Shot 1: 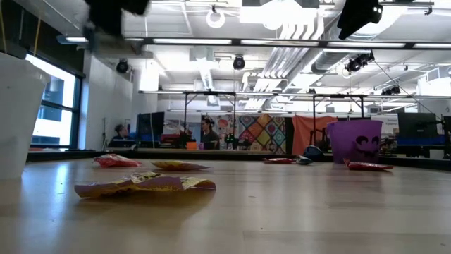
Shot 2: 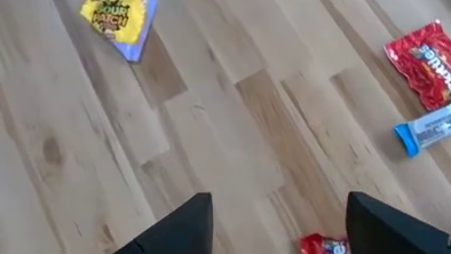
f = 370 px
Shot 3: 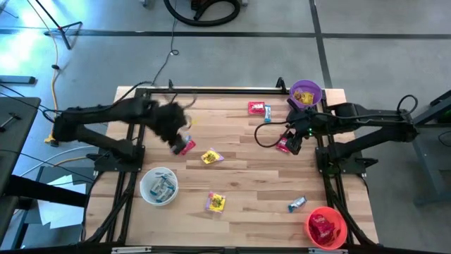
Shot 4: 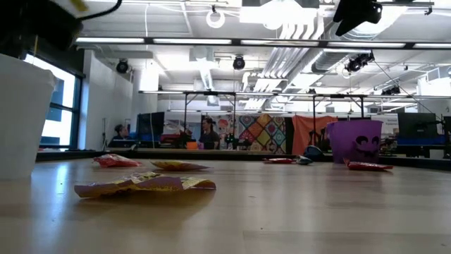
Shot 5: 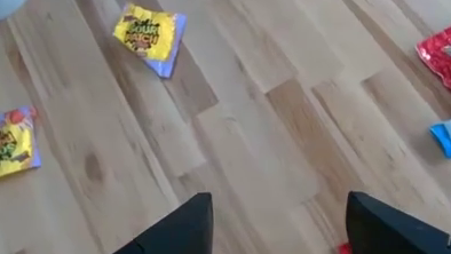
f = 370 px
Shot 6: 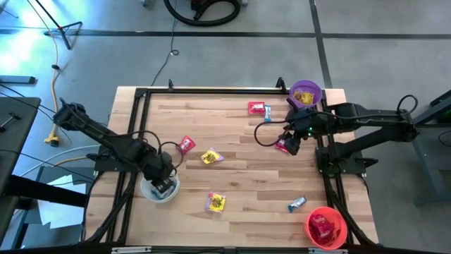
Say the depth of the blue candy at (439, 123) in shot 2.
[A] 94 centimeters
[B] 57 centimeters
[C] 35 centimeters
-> C
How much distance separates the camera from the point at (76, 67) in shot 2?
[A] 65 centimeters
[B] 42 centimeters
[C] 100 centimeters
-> B
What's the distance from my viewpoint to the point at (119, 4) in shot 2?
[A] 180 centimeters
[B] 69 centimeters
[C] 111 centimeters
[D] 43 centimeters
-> D
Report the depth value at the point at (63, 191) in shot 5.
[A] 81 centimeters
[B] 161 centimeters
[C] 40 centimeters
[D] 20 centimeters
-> C
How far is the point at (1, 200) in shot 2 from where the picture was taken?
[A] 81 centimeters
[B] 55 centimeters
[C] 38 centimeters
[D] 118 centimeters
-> C
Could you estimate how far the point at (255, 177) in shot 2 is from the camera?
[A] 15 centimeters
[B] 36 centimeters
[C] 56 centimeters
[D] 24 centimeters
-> B
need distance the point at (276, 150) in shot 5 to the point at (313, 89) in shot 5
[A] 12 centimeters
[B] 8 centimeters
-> B
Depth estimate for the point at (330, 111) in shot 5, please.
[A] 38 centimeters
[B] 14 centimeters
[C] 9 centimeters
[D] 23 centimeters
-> A
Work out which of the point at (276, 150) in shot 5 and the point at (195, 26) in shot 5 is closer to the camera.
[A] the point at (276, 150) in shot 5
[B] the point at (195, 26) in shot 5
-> A
